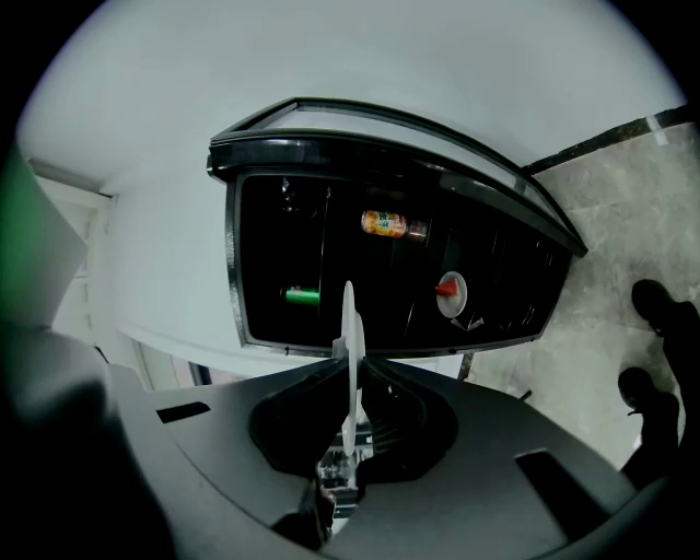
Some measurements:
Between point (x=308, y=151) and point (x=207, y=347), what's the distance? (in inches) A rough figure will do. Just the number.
37
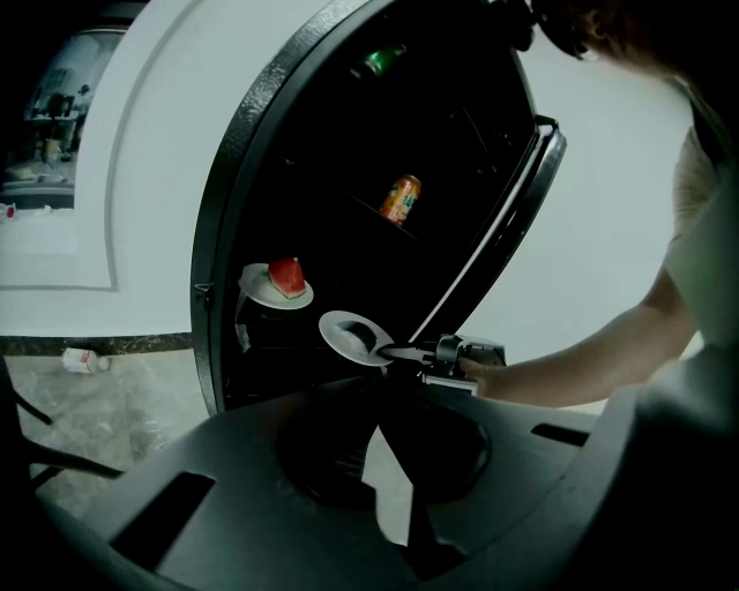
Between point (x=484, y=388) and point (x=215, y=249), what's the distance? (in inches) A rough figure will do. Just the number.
11
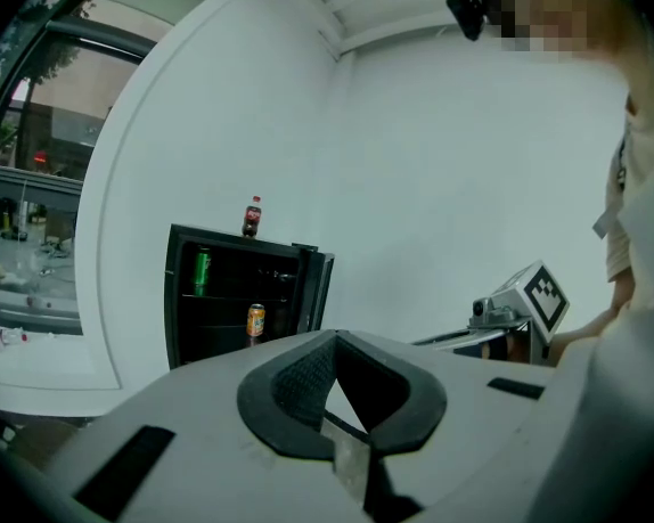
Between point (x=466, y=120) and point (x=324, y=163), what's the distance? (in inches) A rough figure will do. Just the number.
32
